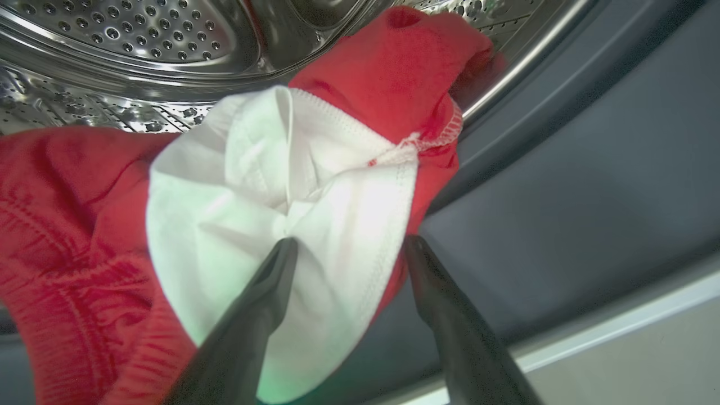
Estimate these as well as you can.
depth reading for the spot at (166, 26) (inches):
10.5
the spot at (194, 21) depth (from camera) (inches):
10.5
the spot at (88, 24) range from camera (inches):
9.6
